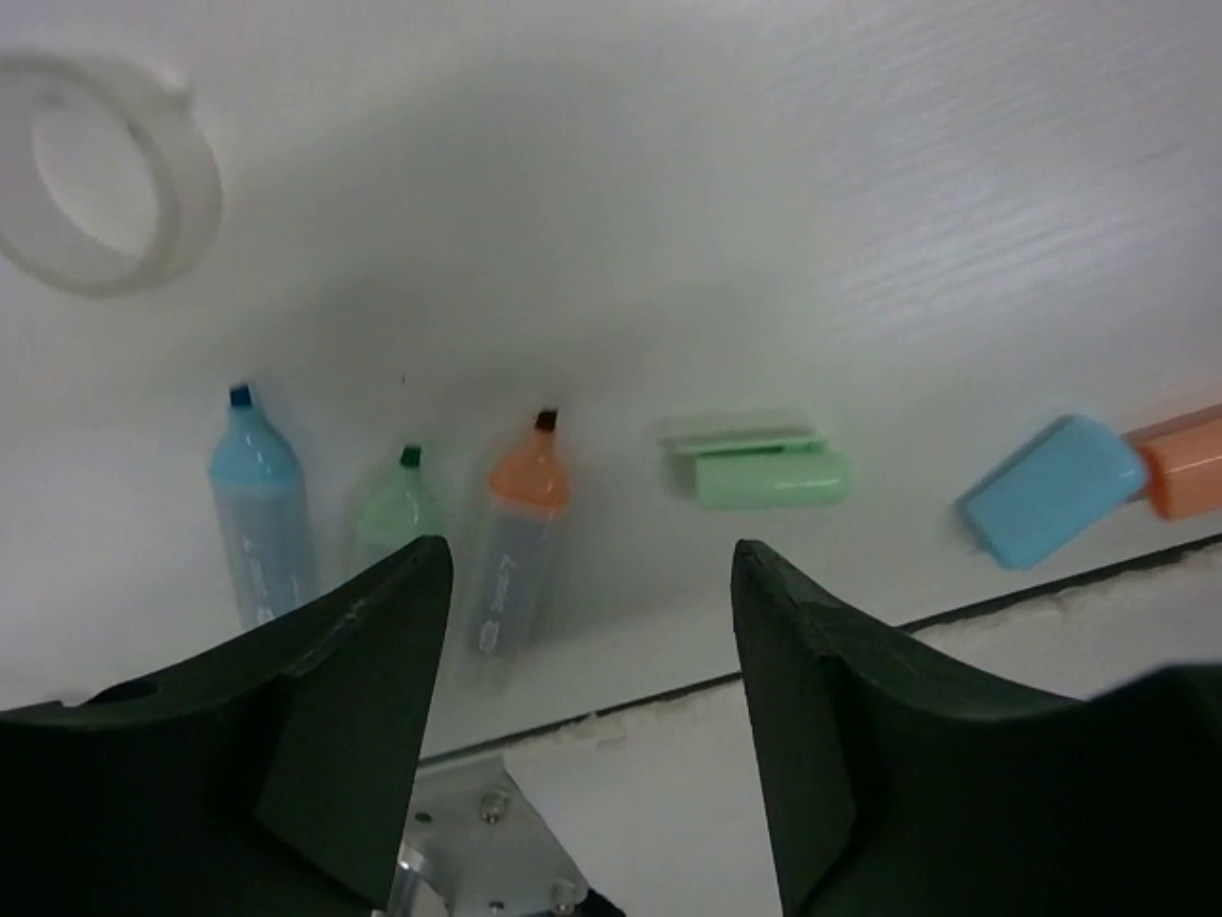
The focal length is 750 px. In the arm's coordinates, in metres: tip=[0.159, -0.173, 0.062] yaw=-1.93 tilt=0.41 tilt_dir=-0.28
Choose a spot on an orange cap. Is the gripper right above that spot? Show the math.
Orange cap: pixel (1186, 457)
Where the gripper would land: (603, 424)
Gap right in the picture ~ 0.153 m
Gap up in the picture ~ -0.004 m
Picture right, in the arm's axes = (cos(yaw), sin(yaw)) = (cos(-1.93), sin(-1.93)) = (-0.352, -0.936)
Picture up, in the arm's axes = (-sin(yaw), cos(yaw)) = (0.936, -0.352)
Move = gap right * picture right + gap up * picture up = 0.153 * (-0.352, -0.936) + (-0.004) * (0.936, -0.352) = (-0.058, -0.142) m
New position = tip + move = (0.159, -0.173) + (-0.058, -0.142) = (0.101, -0.315) m
Distance to move = sqrt((-0.058)**2 + (-0.142)**2) = 0.153 m
Lined up (within 0.02 m)? 0.153 >= 0.02, so no
